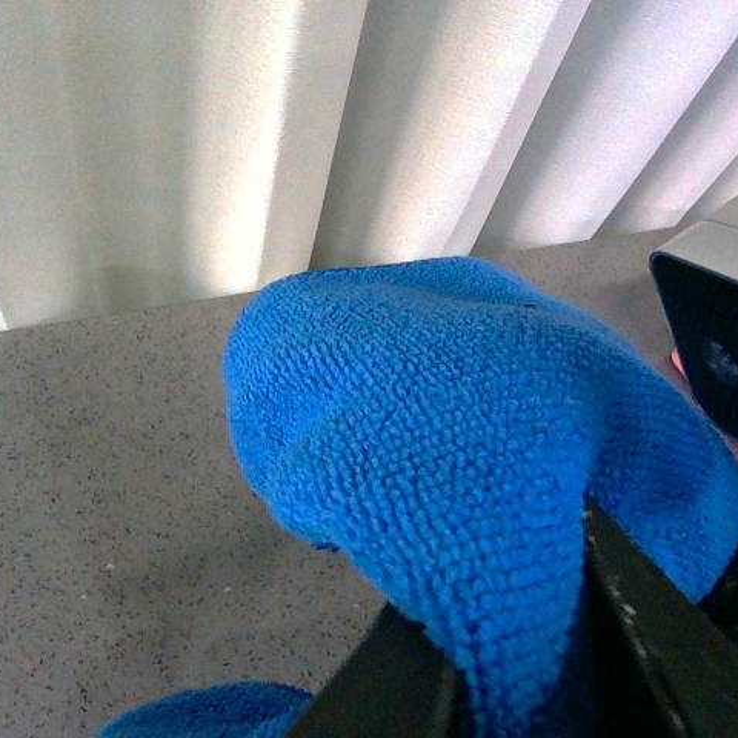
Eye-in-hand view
Operator: In the left-right direction, how far is the blue ribbed towel at (428, 411) from the fingers?
Robot: Left 12 mm
